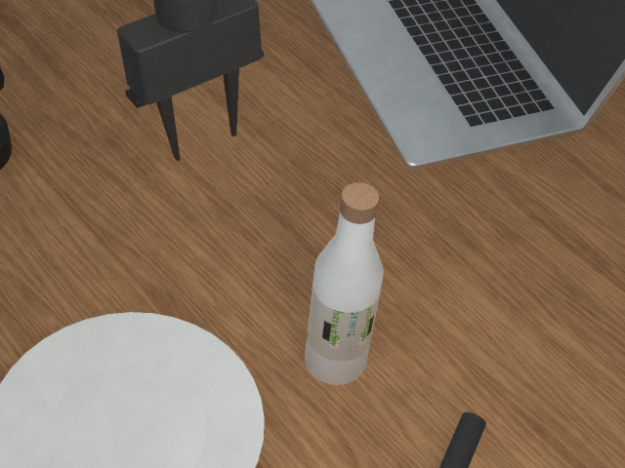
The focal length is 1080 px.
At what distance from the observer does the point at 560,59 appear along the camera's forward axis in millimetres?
1298

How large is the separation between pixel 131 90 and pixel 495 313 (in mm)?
437

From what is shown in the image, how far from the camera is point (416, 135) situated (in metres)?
1.24

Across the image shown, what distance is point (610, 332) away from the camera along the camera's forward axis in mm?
1084

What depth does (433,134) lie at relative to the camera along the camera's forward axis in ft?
4.06

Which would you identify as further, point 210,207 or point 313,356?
point 210,207

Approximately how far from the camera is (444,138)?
4.050 ft

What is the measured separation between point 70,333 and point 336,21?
1.842 feet

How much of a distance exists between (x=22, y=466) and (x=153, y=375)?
14.5 centimetres

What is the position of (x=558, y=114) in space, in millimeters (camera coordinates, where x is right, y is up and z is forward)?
(290, 141, 1276)

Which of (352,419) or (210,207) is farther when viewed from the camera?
(210,207)

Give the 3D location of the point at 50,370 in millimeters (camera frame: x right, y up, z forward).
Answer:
(-242, -127, 995)

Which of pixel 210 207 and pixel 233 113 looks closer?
pixel 233 113

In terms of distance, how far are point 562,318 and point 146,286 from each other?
42.0cm

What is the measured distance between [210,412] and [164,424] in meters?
0.04

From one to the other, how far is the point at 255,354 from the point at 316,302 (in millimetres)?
120

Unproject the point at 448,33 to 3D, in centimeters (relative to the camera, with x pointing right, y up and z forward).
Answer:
(17.2, 25.3, 136.0)

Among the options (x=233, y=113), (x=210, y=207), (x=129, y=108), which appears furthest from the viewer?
(x=129, y=108)

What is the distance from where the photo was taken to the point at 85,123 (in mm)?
1227

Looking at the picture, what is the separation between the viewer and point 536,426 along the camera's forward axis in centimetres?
100.6

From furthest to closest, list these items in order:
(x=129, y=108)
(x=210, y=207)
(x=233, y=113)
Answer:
(x=129, y=108)
(x=210, y=207)
(x=233, y=113)

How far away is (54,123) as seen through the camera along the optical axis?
1.22 m

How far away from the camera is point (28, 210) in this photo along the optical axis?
113.6cm
